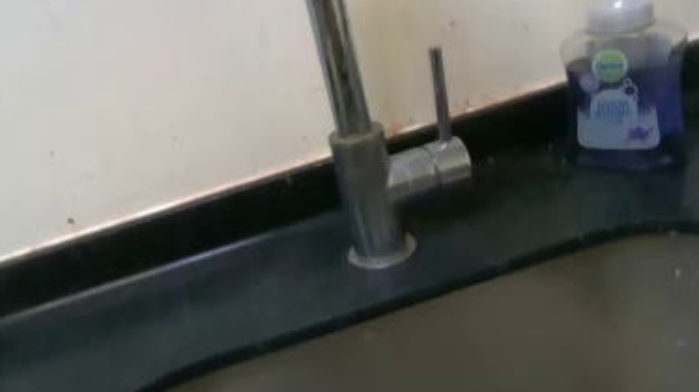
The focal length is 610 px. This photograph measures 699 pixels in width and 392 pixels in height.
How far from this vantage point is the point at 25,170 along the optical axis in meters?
0.436

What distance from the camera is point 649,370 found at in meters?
0.409

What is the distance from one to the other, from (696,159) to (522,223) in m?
0.130

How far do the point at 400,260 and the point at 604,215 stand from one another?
130mm

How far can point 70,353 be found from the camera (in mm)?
393

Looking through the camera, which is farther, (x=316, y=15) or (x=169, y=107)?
(x=169, y=107)

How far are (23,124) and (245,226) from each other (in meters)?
0.183

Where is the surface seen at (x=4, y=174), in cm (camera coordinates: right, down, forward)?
(-26.0, -1.6, 43.4)

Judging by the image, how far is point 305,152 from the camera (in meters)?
0.485

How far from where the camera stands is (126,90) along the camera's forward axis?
0.436 metres

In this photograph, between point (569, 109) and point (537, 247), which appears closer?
point (537, 247)

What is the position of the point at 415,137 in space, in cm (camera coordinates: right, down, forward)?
(4.9, -4.5, 48.1)

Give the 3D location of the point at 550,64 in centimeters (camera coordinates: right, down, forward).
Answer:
(15.7, -10.4, 51.2)

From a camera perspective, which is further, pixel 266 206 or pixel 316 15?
pixel 266 206

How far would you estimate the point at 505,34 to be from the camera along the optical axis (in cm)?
49.4

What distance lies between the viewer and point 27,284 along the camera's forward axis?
452 millimetres

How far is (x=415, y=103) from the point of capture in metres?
0.494

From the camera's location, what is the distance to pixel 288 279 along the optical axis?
416 mm

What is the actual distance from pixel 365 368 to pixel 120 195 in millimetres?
232

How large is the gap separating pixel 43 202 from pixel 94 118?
0.079 m

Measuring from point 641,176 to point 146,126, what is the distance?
351 mm
